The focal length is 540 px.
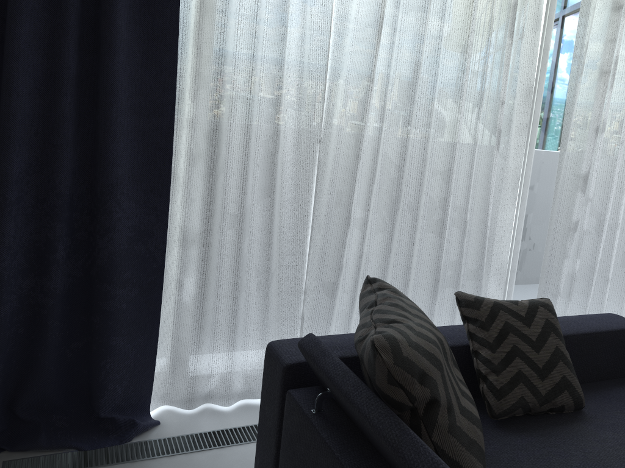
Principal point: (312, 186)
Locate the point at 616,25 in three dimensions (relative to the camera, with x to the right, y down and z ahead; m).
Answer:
(1.49, -0.78, 2.63)

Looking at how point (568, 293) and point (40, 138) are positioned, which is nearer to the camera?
point (40, 138)

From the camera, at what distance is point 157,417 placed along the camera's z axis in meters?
2.10

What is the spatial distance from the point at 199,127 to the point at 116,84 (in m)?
0.35

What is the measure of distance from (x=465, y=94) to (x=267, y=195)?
3.33 feet

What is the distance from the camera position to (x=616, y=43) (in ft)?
8.96

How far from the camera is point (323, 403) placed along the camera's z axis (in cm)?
147

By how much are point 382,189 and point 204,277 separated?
862 millimetres

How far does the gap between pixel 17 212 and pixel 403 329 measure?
1.26m

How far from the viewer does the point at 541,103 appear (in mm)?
2765

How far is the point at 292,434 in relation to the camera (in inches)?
58.6

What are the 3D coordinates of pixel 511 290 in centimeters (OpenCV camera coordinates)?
(106, 56, 287)

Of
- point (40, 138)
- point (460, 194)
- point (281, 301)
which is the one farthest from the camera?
point (460, 194)

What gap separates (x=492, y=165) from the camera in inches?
100

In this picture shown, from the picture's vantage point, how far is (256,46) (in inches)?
79.8

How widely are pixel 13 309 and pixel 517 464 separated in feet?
5.29

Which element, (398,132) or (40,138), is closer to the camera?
(40,138)

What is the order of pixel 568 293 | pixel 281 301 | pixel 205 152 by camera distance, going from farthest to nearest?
pixel 568 293 → pixel 281 301 → pixel 205 152

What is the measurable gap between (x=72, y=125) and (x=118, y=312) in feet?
2.19

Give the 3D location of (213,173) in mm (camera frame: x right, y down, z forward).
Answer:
(-370, -45, 2009)

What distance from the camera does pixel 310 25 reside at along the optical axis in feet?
7.01

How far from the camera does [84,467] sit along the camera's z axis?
6.11 ft

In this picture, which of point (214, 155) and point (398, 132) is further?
point (398, 132)
